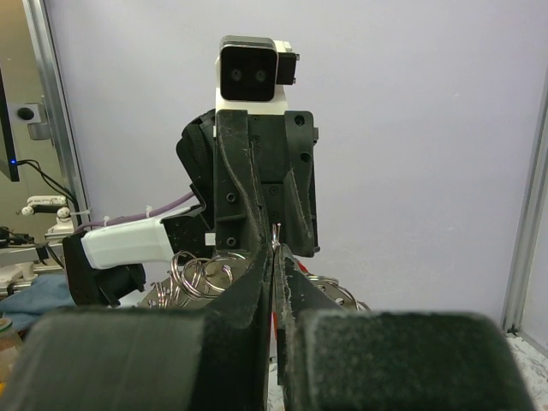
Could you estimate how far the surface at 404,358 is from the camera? Approximately 3.1 cm
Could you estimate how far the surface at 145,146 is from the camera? Approximately 68.4 cm
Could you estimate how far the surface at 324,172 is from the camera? Approximately 73.3 cm
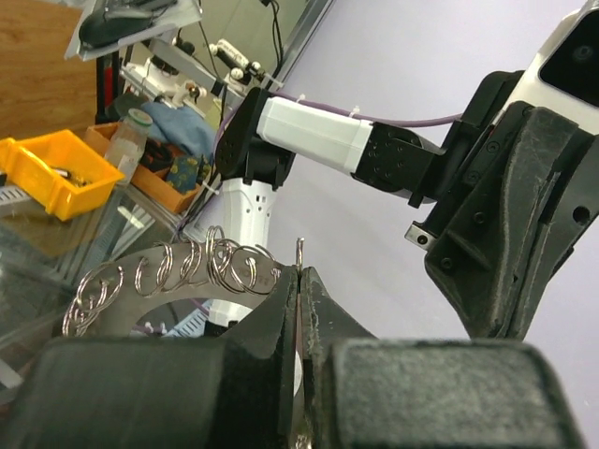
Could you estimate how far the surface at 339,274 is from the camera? Approximately 76.8 cm
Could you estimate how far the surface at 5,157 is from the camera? Approximately 60.0 cm
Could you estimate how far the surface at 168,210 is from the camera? Approximately 81.8 cm
